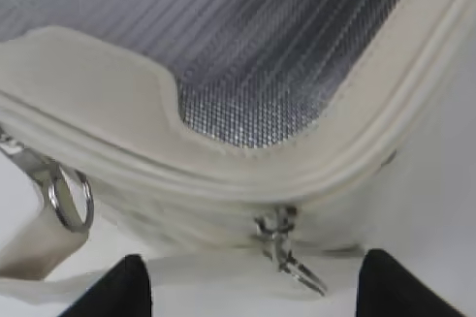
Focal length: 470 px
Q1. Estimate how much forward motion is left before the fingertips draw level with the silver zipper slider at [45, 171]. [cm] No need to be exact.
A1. 6 cm.

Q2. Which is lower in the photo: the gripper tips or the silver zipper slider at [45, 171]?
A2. The gripper tips.

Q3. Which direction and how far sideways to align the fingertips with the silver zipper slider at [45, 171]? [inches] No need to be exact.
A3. Left 3 in.

